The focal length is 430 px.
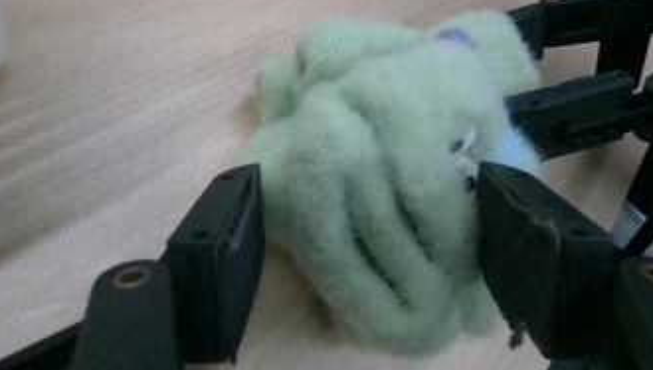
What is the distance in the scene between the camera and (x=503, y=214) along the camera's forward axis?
0.08 metres

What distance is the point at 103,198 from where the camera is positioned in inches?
4.21

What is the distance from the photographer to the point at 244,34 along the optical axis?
0.14m

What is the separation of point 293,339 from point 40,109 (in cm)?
8.7

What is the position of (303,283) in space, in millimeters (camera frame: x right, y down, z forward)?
(-6, 28, 123)

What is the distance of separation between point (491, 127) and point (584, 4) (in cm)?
9.6

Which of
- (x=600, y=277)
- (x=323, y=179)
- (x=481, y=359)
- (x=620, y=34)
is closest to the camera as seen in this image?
(x=600, y=277)

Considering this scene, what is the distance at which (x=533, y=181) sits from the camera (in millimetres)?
83

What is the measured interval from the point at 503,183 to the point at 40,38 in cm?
12.1

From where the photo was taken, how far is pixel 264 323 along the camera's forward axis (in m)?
0.11

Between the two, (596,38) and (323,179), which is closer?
(323,179)

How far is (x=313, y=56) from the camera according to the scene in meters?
0.11

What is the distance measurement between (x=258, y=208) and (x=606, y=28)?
0.527 ft

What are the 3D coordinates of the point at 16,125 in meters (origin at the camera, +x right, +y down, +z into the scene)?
(-0.074, -0.014, 0.104)

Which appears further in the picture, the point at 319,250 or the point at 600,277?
the point at 319,250

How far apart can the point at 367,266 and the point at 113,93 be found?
0.08m

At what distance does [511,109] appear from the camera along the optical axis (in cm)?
12.6

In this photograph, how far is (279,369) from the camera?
4.41 inches

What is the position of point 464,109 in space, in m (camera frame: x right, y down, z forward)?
(0.034, -0.019, 0.104)

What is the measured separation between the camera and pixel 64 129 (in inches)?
4.26

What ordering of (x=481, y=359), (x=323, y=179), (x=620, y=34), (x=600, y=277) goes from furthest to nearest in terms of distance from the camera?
(x=620, y=34)
(x=481, y=359)
(x=323, y=179)
(x=600, y=277)

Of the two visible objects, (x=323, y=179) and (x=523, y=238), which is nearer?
(x=523, y=238)

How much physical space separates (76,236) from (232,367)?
4.8 cm
